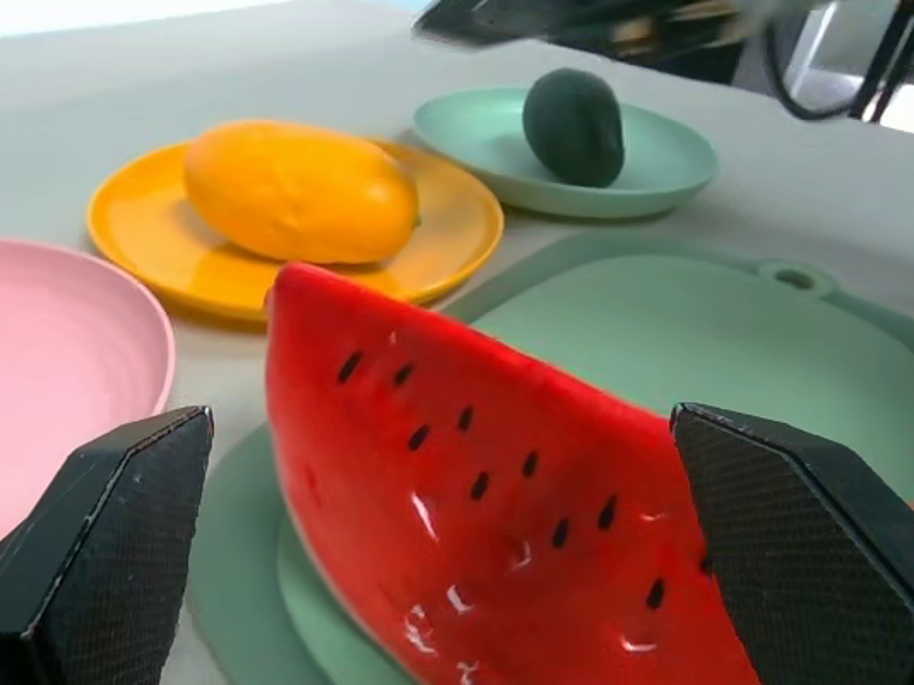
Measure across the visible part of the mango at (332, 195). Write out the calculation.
Real span ≈ 10.4 cm
Endpoints: (183, 182), (418, 203)
Apparent span = sqrt((418 - 183)^2 + (203 - 182)^2) = 236 px
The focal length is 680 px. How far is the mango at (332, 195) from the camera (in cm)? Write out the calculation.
Depth = focal length * real span / apparent span = 680 * 10.4 / 236 = 30.0 cm
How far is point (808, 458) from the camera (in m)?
0.073
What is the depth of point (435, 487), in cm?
14.0
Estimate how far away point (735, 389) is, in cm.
25.1
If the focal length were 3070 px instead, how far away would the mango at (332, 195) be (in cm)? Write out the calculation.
Depth = focal length * real span / apparent span = 3070 * 10.4 / 236 = 135.3 cm
